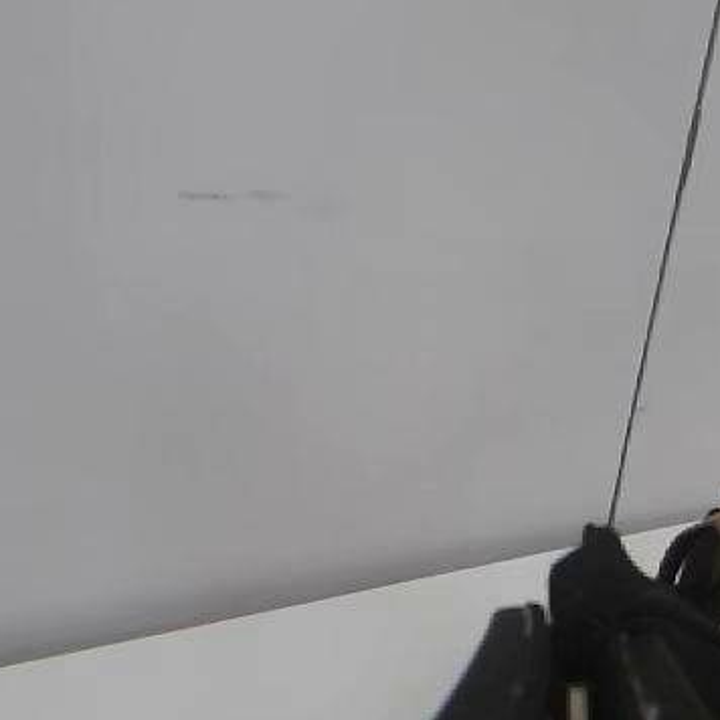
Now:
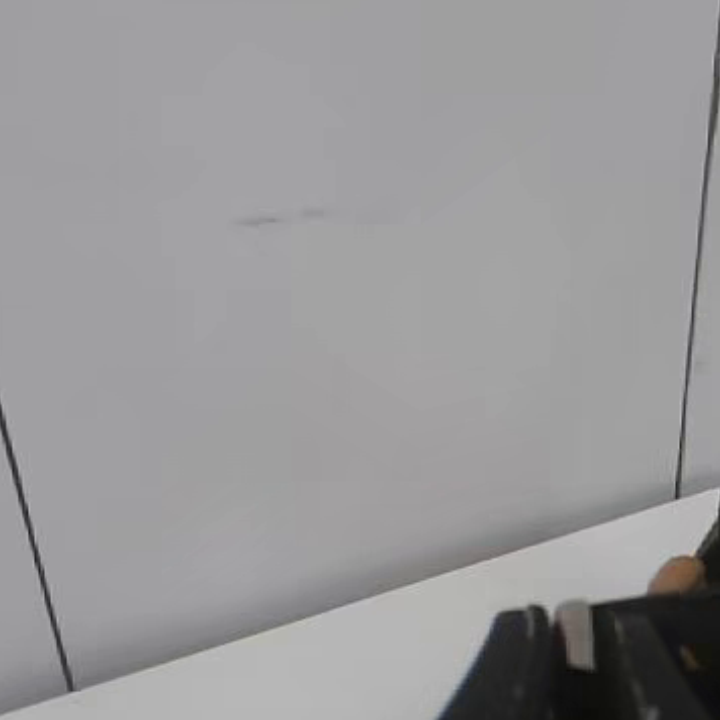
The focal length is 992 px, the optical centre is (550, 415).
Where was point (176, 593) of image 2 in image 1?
[59, 585]
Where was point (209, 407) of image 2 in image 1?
[122, 389]
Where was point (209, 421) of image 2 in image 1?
[120, 404]
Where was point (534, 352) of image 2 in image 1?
[477, 374]
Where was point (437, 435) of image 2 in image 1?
[365, 448]
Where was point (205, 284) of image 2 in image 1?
[135, 256]
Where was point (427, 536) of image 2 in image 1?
[340, 553]
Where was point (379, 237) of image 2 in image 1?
[330, 233]
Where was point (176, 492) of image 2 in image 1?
[74, 476]
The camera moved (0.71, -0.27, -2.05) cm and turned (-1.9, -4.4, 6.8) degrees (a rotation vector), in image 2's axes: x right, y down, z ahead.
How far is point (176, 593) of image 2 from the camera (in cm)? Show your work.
Match in image 1: (59, 585)
Lens distortion: small
With the camera's turn undone = (59, 585) rotated by (1.9, 4.4, -6.8) degrees = (173, 597)
Parallax in y = 597 - 593 = 4 px, too small to triangulate
Depth by eye ~ 53.0 cm
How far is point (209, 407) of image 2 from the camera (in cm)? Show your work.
Match in image 1: (122, 389)
Lens distortion: small
With the camera's turn undone = (122, 389) rotated by (1.9, 4.4, -6.8) degrees = (207, 402)
Parallax in y = 402 - 407 = -5 px, too small to triangulate
Depth by eye ~ 49.2 cm
